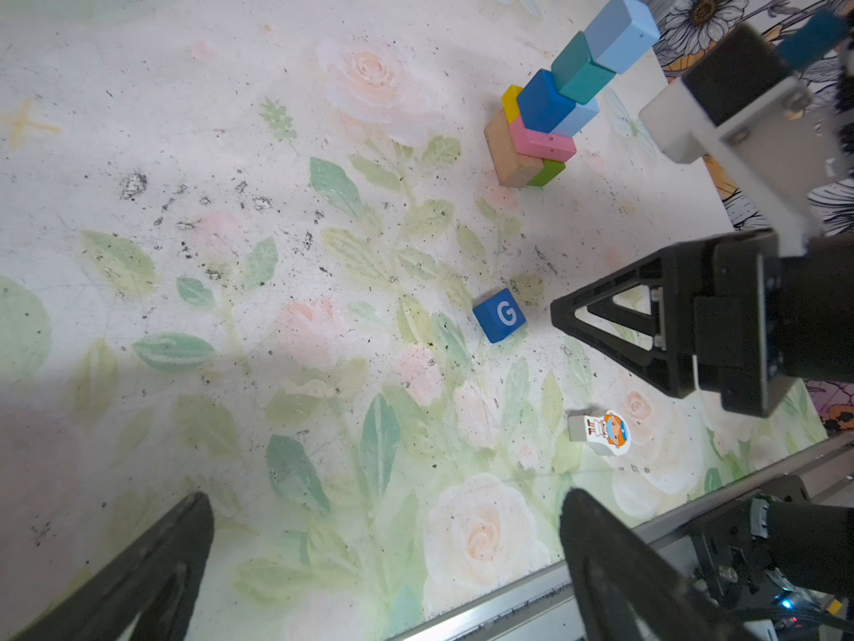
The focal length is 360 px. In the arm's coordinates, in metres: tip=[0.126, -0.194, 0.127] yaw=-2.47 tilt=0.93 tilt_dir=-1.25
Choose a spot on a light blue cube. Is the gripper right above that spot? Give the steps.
Light blue cube: at (621, 33)
Spot straight below the gripper: (294, 492)
Gap right in the image ≈ 0.169 m
Gap up in the image ≈ 0.264 m
Image right, in the arm's axes = (cos(yaw), sin(yaw)) = (cos(-2.47), sin(-2.47)) = (-0.783, -0.622)
Image up, in the arm's axes = (-sin(yaw), cos(yaw)) = (0.622, -0.783)
Move = gap right × image right + gap up × image up = 0.169 × (-0.783, -0.622) + 0.264 × (0.622, -0.783) = (0.032, -0.312) m
Goal = tip + move = (0.126, -0.194) + (0.032, -0.312) = (0.158, -0.506) m
Length of the move = √(0.032² + (-0.312)²) = 0.314 m
Lined up (within 0.02 m)? 0.314 ≥ 0.02, so no
